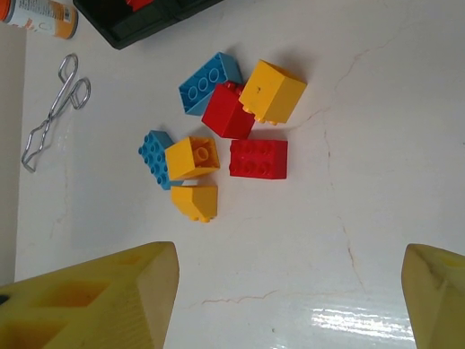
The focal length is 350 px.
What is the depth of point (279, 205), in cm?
29.6
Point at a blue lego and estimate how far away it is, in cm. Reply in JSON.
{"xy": [222, 68], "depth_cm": 32.7}
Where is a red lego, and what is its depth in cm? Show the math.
Location: (256, 158)
Edge pixels: (258, 140), (258, 178)
Span in the image = 178 - 140 = 38 px
Real span ≈ 3.1 cm
Distance from the camera = focal length · real span / span in the image = 350 · 3.1 / 38 = 28.6 cm
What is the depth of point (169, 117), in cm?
39.6
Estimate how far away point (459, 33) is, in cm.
22.4
